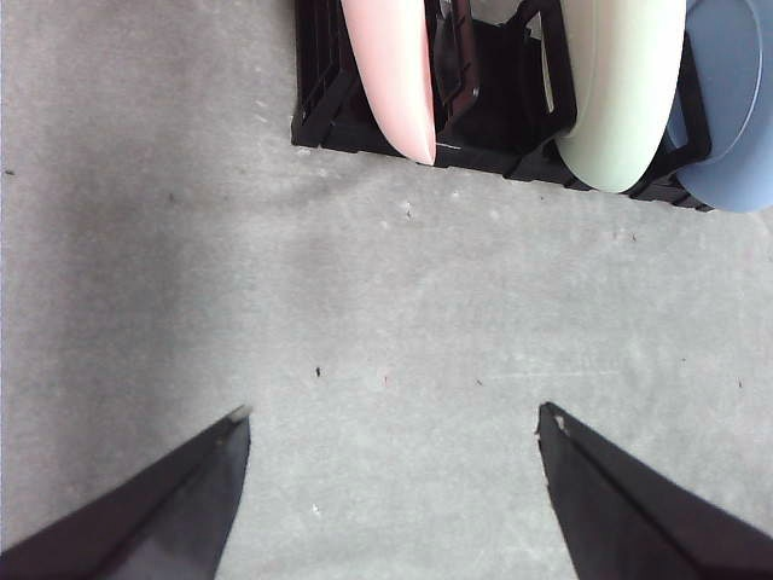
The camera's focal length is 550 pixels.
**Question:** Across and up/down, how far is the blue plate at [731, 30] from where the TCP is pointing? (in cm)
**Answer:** 22.8 centimetres right and 10.6 centimetres up

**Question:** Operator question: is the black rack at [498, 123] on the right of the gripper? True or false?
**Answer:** True

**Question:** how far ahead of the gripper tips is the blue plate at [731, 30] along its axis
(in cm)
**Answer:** Approx. 30.7 centimetres

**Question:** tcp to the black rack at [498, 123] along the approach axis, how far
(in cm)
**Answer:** Approx. 30.6 centimetres

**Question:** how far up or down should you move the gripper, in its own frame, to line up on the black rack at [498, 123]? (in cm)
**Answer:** 4.5 centimetres up

